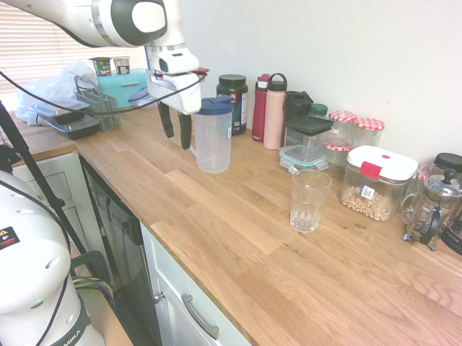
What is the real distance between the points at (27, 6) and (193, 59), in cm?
26.3
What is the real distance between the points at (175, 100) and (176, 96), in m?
0.013
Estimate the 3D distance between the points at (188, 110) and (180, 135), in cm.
9.0
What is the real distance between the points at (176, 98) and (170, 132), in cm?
15.7
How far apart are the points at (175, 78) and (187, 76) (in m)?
0.025
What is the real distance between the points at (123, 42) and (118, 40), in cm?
0.7
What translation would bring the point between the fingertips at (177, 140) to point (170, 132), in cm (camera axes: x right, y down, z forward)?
-2.3, -2.1, 2.6
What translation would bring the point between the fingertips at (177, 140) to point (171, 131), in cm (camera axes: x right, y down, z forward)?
-2.1, -2.5, 2.5
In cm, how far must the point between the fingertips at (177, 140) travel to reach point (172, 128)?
4.4
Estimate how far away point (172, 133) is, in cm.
72.1
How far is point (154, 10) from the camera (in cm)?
47.0
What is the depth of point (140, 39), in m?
0.471
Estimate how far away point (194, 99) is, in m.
0.562
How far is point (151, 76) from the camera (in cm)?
65.7
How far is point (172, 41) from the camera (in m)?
0.548
